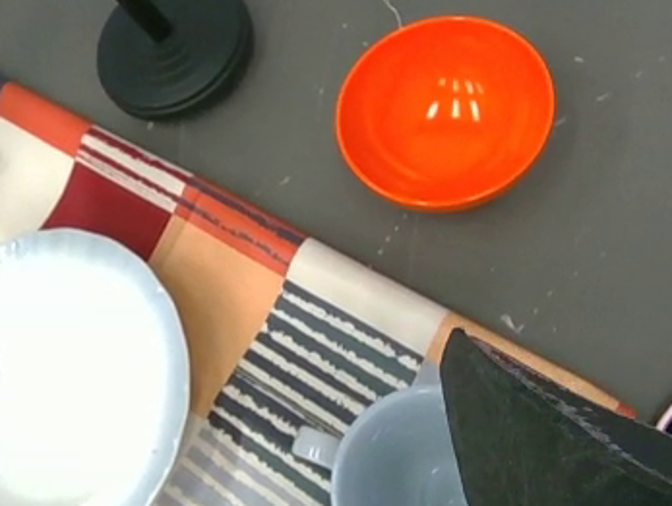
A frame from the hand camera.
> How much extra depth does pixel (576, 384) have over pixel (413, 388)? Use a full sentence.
The depth gap between pixel (413, 388) and the farther pixel (576, 384) is 6.4 centimeters.
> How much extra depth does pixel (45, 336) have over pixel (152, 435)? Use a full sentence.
The depth gap between pixel (152, 435) and the farther pixel (45, 336) is 6.1 centimeters.
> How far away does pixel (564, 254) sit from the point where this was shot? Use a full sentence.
Pixel (564, 254) has a depth from the camera of 42.9 centimeters.
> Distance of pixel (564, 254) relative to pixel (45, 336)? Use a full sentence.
A string stretched from pixel (45, 336) to pixel (564, 254) would measure 31.6 centimeters.
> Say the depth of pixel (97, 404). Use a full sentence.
Measured from the camera, pixel (97, 404) is 44.6 centimeters away.
